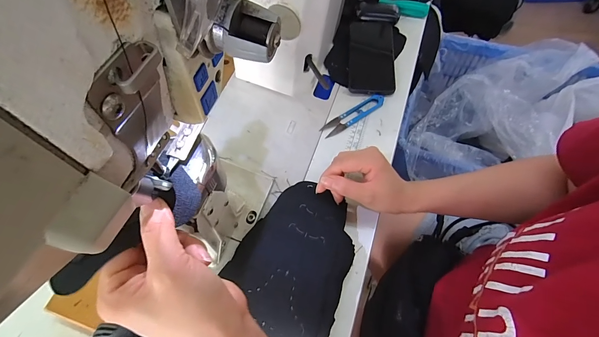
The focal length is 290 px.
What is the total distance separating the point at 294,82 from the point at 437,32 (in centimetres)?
36.5

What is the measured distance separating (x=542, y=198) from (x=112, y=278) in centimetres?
46.1

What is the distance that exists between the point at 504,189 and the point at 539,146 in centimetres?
29.3

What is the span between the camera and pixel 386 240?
555 mm

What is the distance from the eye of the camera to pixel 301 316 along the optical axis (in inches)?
12.11

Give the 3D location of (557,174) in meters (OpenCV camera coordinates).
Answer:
(0.318, 0.008, 0.358)

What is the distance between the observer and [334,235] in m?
0.342

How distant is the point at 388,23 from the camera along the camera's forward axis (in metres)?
0.559

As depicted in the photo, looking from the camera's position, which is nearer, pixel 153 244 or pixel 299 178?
pixel 153 244

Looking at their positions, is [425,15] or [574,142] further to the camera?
[425,15]

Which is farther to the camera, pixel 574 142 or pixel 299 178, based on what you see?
pixel 299 178

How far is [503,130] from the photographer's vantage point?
59.2 centimetres

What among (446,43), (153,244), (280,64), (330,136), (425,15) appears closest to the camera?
(153,244)

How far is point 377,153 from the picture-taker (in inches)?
14.20

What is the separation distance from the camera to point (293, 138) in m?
0.460

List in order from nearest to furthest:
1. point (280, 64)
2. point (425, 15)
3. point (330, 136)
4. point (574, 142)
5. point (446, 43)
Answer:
point (574, 142), point (280, 64), point (330, 136), point (425, 15), point (446, 43)

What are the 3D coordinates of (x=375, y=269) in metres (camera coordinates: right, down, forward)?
(0.151, 0.202, 0.581)

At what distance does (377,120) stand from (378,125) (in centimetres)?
1.0

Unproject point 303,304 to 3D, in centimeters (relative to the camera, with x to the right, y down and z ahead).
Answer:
(0.4, 14.6, 31.0)

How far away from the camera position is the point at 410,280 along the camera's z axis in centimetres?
45.5

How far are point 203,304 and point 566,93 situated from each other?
0.799 meters

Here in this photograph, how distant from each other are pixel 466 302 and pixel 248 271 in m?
0.232

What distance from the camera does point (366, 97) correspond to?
49.2 cm
